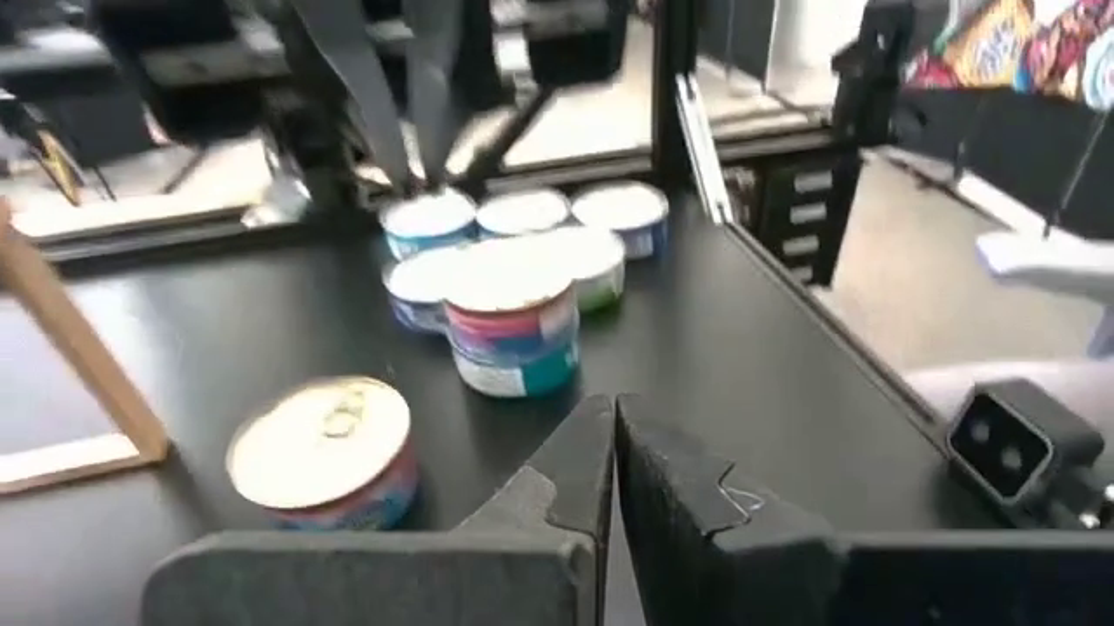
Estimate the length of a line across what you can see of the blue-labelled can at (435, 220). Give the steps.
Actual size ≈ 8.2 cm
Edge pixels: (384, 234), (473, 210)
Size in the image = √((473 - 384)² + (234 - 210)²) = 92 px
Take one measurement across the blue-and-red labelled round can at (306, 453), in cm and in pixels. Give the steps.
Actual size ≈ 8.8 cm
Edge pixels: (228, 453), (411, 453)
Size in the image = 411 - 228 = 183 px
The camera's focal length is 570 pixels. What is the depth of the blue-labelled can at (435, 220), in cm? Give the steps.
Distance from the camera = focal length · actual size / size in the image = 570 · 8.2 / 92 = 50.8 cm
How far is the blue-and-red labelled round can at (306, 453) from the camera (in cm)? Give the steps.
Distance from the camera = focal length · actual size / size in the image = 570 · 8.8 / 183 = 27.4 cm
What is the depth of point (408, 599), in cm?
3.5
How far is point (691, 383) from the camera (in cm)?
36.0
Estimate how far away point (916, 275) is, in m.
1.893
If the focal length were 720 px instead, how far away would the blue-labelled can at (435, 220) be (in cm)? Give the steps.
Distance from the camera = focal length · actual size / size in the image = 720 · 8.2 / 92 = 64.2 cm
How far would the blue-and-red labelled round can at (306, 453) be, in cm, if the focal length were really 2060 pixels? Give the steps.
Distance from the camera = focal length · actual size / size in the image = 2060 · 8.8 / 183 = 99.1 cm
